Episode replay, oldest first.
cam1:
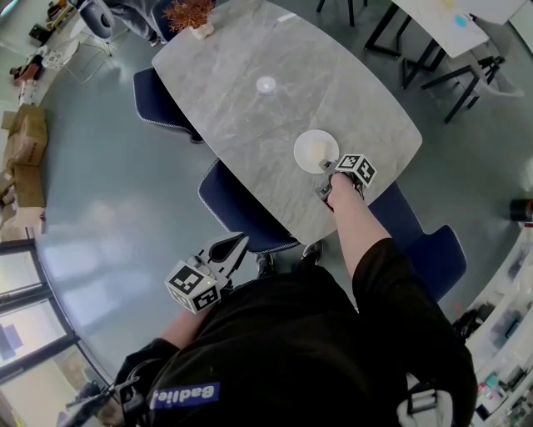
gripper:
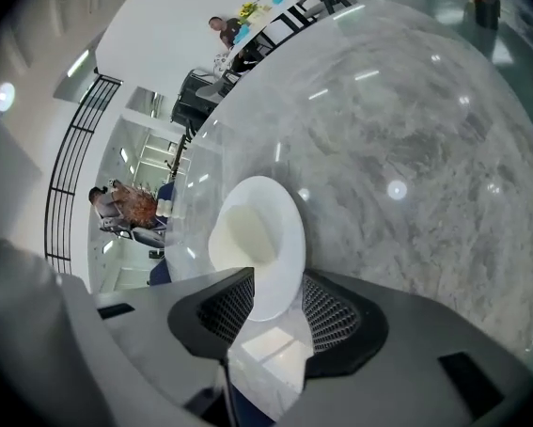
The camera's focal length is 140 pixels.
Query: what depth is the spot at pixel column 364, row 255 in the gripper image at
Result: 7.9 cm
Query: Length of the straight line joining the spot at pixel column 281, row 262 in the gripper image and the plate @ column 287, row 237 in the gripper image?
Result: 2.6 cm
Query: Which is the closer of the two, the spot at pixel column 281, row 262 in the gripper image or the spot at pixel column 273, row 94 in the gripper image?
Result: The spot at pixel column 281, row 262 in the gripper image
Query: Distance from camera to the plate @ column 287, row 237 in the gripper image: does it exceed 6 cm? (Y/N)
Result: Y
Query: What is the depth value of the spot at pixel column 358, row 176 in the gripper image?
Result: 8.7 cm
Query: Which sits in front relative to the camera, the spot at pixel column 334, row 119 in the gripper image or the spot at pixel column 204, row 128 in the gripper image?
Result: The spot at pixel column 334, row 119 in the gripper image
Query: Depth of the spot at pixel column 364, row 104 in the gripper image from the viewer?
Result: 8.2 cm
